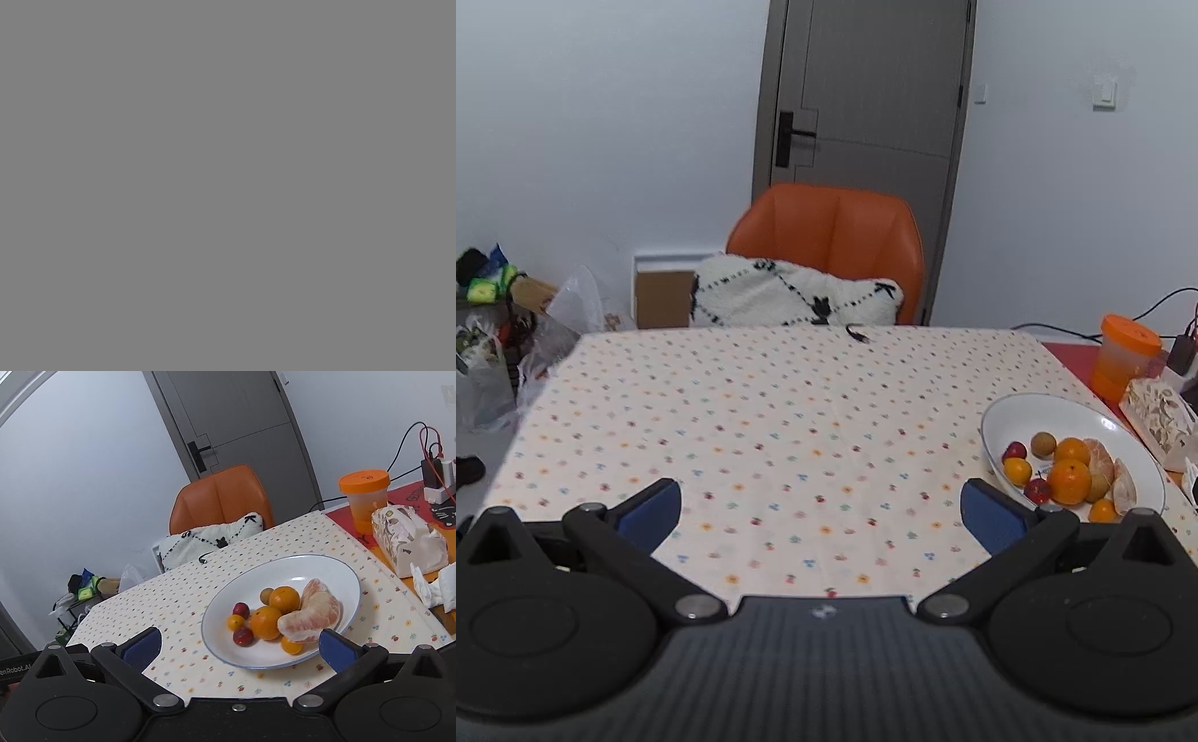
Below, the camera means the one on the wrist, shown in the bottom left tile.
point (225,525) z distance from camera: 96.9 cm
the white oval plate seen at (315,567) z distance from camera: 33.8 cm
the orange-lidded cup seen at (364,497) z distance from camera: 37.6 cm
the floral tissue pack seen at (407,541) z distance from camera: 25.4 cm
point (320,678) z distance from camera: 21.2 cm
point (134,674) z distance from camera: 6.7 cm
